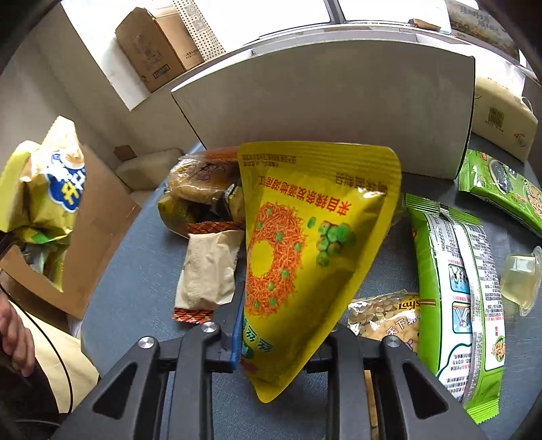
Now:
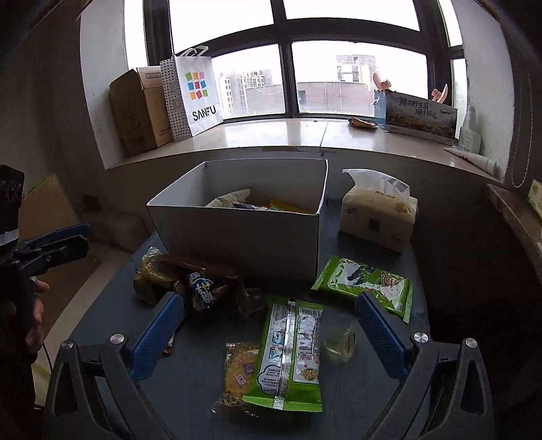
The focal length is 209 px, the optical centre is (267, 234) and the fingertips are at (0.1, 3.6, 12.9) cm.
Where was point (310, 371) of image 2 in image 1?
[500, 342]
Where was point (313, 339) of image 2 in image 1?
[494, 278]
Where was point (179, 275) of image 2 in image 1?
[232, 181]
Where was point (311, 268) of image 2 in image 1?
[455, 155]
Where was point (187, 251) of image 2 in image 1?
[241, 141]
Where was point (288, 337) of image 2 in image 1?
[470, 276]
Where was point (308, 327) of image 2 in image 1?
[484, 254]
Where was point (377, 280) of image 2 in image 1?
[523, 188]
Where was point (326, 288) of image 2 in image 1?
[480, 190]
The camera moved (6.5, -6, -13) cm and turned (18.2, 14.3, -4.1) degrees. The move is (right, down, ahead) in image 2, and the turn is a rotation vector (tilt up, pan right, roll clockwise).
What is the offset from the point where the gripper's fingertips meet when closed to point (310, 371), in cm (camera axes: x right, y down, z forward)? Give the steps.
Match in image 1: (500, 342)
Lens distortion: too large to triangulate
Depth: about 18.0 cm
Right of the camera: about 4.5 cm
Down from the camera: about 14.2 cm
From the fingertips = (right, down, depth) - fingertips = (4.5, 14.2, 18.0) - (0.1, 3.6, 12.9) = (4.4, 10.6, 5.1) cm
Between the fingers? no
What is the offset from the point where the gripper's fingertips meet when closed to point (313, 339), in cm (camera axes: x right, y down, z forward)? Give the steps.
Match in image 1: (494, 278)
Lens distortion: too large to triangulate
Depth: about 21.4 cm
Right of the camera: about 5.3 cm
Down from the camera: about 12.1 cm
From the fingertips = (right, down, depth) - fingertips = (5.3, 12.1, 21.4) - (0.1, 3.6, 12.9) = (5.2, 8.5, 8.5) cm
Between the fingers? no
